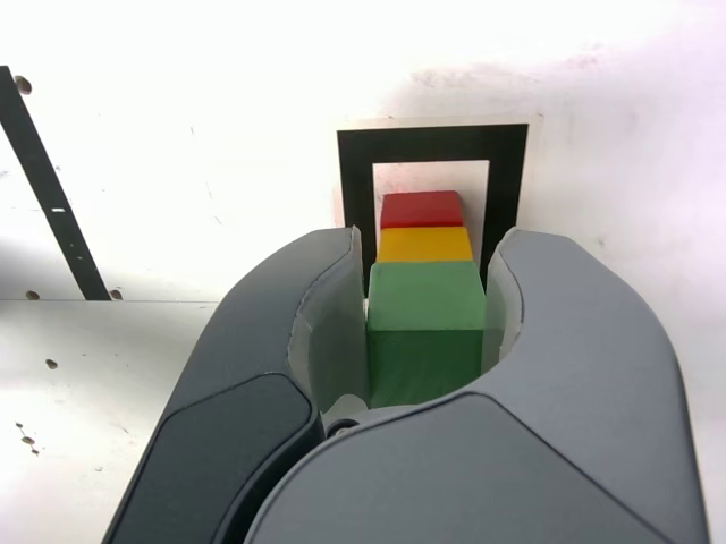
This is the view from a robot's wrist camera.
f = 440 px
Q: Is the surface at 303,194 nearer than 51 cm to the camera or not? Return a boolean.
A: true
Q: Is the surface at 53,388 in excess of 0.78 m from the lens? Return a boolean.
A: false
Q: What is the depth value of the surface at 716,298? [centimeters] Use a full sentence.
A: From where the picture was taken, the surface at 716,298 is about 26.0 cm away.
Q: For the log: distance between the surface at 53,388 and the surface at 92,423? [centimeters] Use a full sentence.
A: The segment joining the surface at 53,388 and the surface at 92,423 has a length of 4.5 cm.
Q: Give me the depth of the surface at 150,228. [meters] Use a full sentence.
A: From the lens, the surface at 150,228 is about 0.273 m away.
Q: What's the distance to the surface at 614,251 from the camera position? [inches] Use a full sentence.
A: Along the camera's viewing axis, the surface at 614,251 is 9.9 in out.
